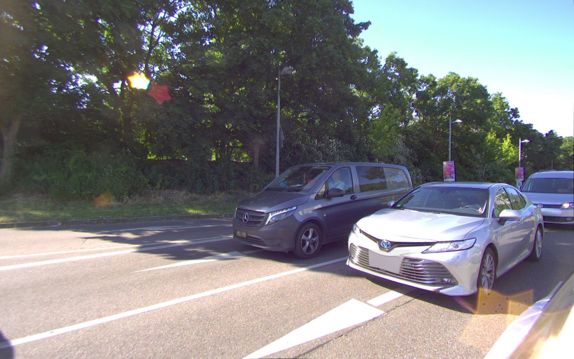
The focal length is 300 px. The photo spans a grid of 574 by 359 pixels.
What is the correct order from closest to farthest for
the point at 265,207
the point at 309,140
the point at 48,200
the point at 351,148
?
the point at 265,207, the point at 48,200, the point at 309,140, the point at 351,148

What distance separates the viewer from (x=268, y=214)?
18.0 feet

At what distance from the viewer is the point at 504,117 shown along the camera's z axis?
166 ft

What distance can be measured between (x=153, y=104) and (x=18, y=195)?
5.78 m

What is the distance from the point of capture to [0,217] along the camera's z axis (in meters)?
8.88

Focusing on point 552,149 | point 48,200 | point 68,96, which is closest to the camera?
point 48,200

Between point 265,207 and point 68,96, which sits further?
point 68,96

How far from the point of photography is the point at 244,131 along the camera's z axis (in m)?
15.7

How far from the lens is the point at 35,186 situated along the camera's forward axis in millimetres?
11273

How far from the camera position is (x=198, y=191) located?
14116 millimetres

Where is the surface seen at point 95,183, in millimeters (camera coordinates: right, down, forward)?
(-7570, 282, 11966)

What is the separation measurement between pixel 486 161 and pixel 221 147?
33.8 meters

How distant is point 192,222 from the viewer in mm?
9750

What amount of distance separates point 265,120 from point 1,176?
10835mm

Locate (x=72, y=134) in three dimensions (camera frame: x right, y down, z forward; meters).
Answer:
(-10.24, -1.93, 14.41)

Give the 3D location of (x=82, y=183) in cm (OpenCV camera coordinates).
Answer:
(-803, 28, 1185)

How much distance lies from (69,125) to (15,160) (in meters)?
2.72

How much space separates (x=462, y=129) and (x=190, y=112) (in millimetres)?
30804

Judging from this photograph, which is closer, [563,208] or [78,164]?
[563,208]

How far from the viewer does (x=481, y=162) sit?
36.1 m

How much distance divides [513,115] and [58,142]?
57014 millimetres

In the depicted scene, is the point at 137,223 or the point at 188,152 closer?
the point at 137,223

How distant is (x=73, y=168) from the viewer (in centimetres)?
1212
